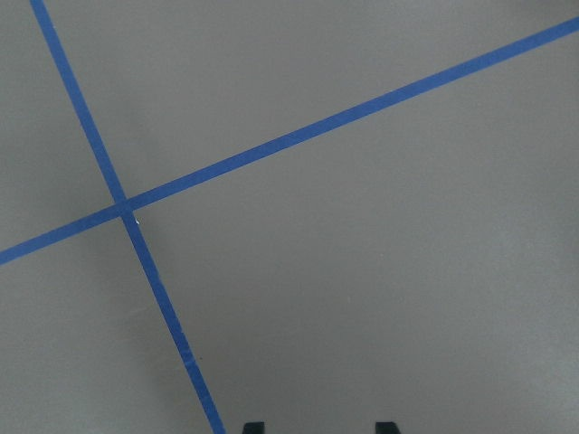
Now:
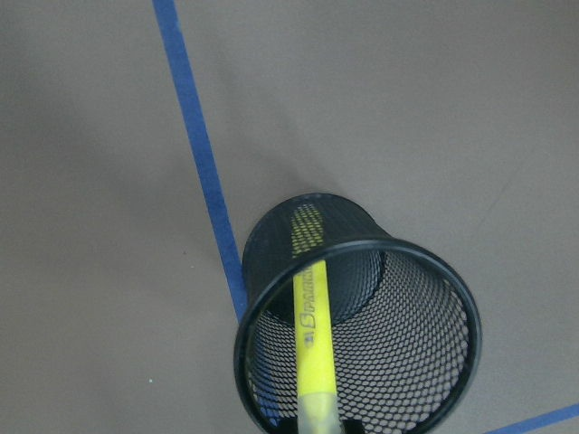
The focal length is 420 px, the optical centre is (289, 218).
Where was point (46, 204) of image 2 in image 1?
[389, 265]
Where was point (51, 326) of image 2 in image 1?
[383, 341]
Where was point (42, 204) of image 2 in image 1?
[387, 265]
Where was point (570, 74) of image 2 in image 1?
out of view
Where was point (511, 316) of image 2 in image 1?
out of view
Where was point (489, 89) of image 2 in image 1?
out of view
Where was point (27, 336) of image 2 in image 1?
[369, 347]
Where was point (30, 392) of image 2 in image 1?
[366, 385]
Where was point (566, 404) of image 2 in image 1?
out of view
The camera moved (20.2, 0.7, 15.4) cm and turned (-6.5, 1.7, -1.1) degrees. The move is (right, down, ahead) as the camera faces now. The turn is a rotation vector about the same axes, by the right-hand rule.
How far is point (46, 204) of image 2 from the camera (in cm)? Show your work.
Match in image 1: (389, 265)
Lens distortion: small
With the camera's turn undone = (389, 265) rotated by (6.5, -1.7, 1.1) degrees = (375, 219)
Shift in x = 375 - 46 = 329 px
Pixels from centre = 375 - 289 = 86 px
Depth = (focal length · move right - pixels from centre · move ahead) / shift = (420 · 20.2 - 86 · 15.4) / 329 = (8484 - 1324.4) / 329 = 7159.6 / 329 = 21.8 cm
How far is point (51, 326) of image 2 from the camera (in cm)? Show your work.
Match in image 1: (383, 341)
Lens distortion: small
With the camera's turn undone = (383, 341) rotated by (6.5, -1.7, 1.1) degrees = (366, 292)
Shift in x = 366 - 51 = 315 px
Pixels from centre = 366 - 289 = 77 px
Depth = (focal length · move right - pixels from centre · move ahead) / shift = (420 · 20.2 - 77 · 15.4) / 315 = (8484 - 1185.8) / 315 = 7298.2 / 315 = 23.2 cm
